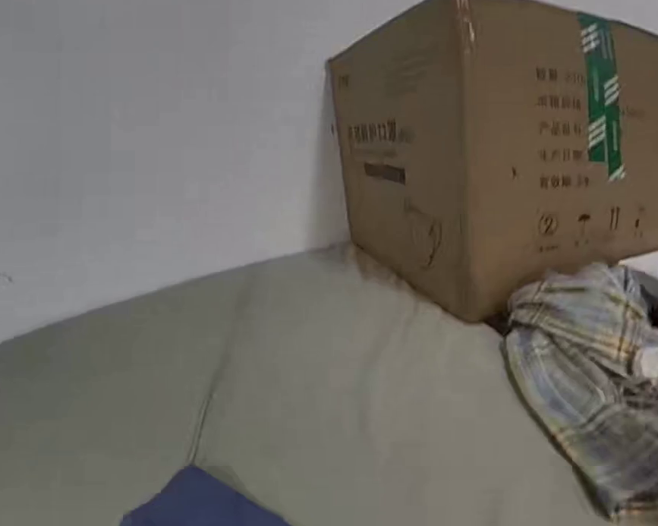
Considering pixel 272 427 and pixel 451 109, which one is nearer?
pixel 272 427

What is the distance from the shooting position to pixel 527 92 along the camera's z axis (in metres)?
0.553

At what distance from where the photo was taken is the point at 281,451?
0.408 m

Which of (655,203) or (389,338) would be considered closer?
(389,338)

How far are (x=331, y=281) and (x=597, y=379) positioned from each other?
58.0 centimetres

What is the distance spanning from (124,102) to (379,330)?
81.4 centimetres

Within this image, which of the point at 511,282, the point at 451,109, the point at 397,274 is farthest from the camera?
the point at 397,274

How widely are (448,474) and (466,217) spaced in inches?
14.52

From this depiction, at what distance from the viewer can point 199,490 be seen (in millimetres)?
352

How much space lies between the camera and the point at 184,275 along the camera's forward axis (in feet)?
3.544

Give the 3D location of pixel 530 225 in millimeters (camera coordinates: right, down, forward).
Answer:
(300, -67, 608)

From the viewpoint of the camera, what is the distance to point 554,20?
1.750 feet

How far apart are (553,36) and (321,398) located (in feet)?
1.999

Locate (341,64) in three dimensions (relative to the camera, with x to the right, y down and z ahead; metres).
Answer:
(0.019, -0.478, 0.984)

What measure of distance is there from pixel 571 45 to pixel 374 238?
23.13 inches

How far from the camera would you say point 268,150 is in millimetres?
1076

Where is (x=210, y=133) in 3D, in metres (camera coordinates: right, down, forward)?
(-0.288, -0.323, 1.023)

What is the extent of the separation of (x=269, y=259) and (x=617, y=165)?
2.715 feet

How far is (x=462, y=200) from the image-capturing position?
1.948ft

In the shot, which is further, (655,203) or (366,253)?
(366,253)

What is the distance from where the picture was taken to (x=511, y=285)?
0.625 metres

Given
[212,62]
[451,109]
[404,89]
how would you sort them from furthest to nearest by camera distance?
[212,62], [404,89], [451,109]

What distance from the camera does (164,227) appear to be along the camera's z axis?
1.041 meters
